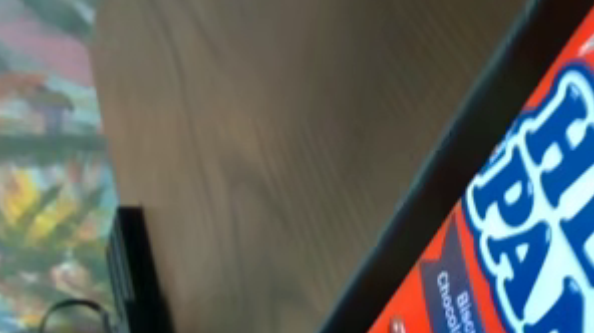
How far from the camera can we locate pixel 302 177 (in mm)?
315

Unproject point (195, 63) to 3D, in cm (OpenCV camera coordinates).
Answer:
(-6.8, -7.1, 47.0)

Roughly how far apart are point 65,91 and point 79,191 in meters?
0.306

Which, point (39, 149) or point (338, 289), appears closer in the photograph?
point (338, 289)

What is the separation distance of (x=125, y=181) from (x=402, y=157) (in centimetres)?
43.9

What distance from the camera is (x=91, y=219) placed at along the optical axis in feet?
5.092

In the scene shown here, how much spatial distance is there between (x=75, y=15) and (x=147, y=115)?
1.985 feet

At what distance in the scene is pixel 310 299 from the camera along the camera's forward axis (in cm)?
30.2

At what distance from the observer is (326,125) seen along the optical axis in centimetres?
29.7

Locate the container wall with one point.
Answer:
[438,209]

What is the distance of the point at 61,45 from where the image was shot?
1.149m

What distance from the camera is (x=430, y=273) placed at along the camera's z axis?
0.307 ft

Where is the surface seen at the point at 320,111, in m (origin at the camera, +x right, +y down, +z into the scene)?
(0.012, -0.025, 0.302)

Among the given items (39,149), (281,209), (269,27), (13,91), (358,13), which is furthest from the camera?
(39,149)

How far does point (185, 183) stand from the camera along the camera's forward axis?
18.62 inches

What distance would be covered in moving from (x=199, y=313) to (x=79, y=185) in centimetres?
109.8

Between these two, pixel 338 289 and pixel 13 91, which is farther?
pixel 13 91

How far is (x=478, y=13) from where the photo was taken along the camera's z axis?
21.0 cm
